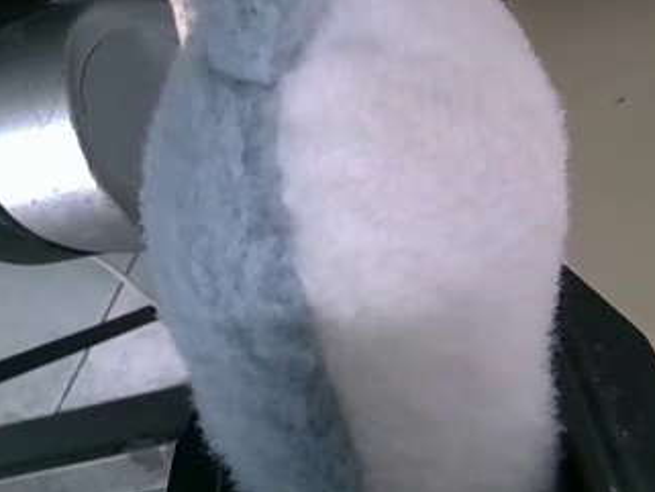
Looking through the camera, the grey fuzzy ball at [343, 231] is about 0.06 meters away.
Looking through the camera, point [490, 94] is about 0.06 meters away.
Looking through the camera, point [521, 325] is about 0.06 meters away.
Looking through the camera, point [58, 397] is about 1.15 meters away.
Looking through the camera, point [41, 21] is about 0.26 meters away.
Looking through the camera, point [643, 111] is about 0.15 meters away.
